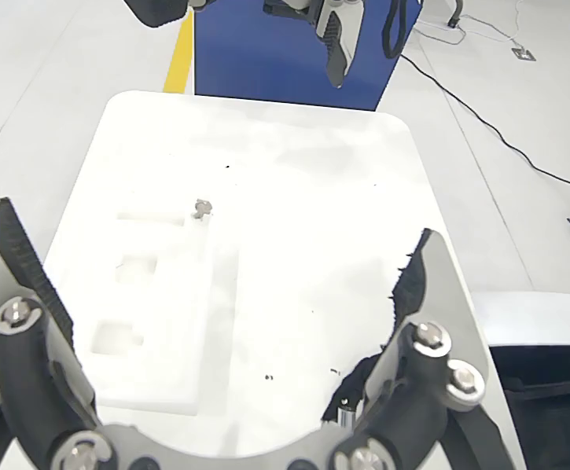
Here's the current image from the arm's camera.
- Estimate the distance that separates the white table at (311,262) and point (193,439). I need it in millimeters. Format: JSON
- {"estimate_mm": 276}
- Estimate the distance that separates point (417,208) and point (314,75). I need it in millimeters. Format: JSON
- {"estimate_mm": 338}
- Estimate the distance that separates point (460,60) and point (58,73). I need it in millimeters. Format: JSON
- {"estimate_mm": 2176}
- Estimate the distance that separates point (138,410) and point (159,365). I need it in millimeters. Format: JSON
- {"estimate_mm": 49}
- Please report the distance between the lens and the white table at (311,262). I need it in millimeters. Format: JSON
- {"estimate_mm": 557}
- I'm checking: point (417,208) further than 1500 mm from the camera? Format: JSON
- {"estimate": false}
